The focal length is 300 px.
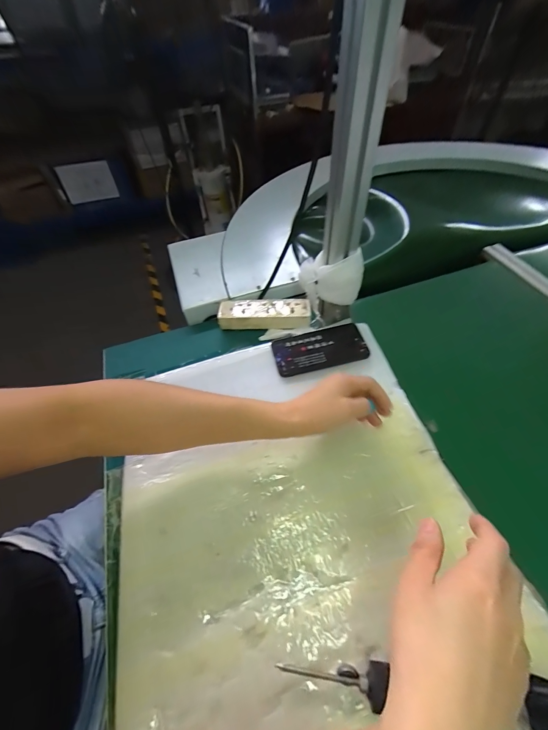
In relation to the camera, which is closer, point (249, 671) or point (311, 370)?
point (249, 671)

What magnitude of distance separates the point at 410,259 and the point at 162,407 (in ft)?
2.101

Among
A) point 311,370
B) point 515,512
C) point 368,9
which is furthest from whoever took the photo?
point 515,512

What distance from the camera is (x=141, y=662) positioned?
0.967ft

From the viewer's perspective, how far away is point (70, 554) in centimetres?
41.7

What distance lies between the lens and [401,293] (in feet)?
2.182

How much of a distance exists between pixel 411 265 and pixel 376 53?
1.563 feet

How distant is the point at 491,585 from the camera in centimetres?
18.9

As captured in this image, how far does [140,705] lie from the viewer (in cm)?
27.9

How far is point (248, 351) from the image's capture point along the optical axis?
52.2 centimetres

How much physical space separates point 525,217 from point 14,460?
1.164 metres

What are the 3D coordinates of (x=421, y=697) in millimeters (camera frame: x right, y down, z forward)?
(79, 178, 161)

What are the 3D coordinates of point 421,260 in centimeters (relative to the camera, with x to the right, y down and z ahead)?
(34.2, -24.2, 70.0)

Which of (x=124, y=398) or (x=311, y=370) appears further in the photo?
(x=311, y=370)

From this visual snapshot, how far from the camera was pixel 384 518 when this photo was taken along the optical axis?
14.19 inches

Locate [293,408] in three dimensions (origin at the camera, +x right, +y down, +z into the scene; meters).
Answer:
(0.023, 0.051, 0.354)

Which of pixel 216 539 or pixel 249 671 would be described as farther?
pixel 216 539

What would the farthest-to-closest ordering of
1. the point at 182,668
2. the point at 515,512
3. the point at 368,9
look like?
the point at 515,512 → the point at 182,668 → the point at 368,9

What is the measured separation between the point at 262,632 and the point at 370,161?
0.533 m

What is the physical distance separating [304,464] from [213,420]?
14.2cm

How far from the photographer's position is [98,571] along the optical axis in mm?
408

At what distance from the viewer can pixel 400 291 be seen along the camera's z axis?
66.1cm

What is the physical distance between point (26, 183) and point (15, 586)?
8.927ft
